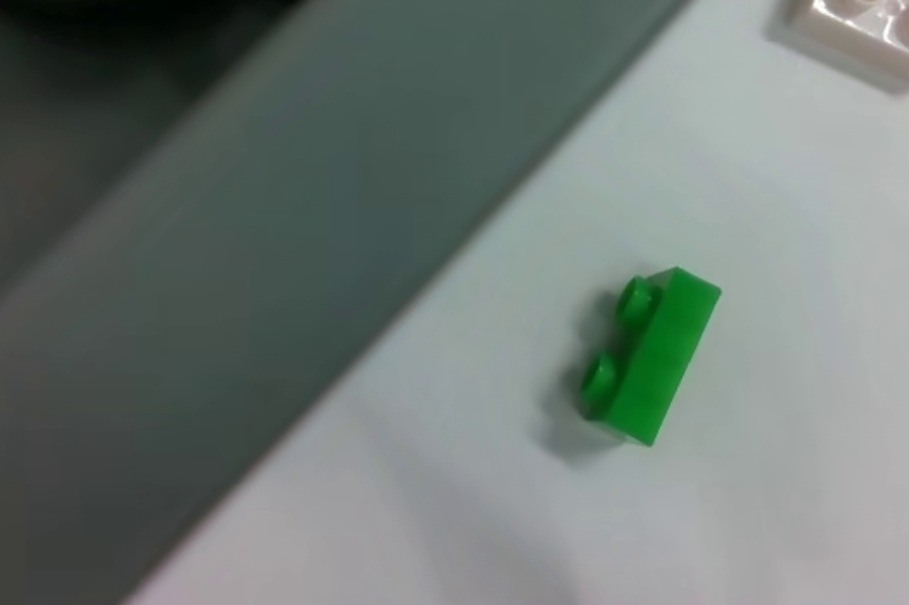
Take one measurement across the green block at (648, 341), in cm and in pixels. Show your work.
Actual size ≈ 3.1 cm
Edge pixels: (611, 427), (681, 269)
Apparent size = √((681 - 611)² + (427 - 269)²) = 173 px
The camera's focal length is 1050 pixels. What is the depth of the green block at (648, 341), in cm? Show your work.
Depth = focal length · actual size / apparent size = 1050 · 3.1 / 173 = 18.8 cm
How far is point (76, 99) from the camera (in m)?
0.189
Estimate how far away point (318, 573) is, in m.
0.189
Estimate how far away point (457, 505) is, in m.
0.194
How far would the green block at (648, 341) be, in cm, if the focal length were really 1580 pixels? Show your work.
Depth = focal length · actual size / apparent size = 1580 · 3.1 / 173 = 28.3 cm
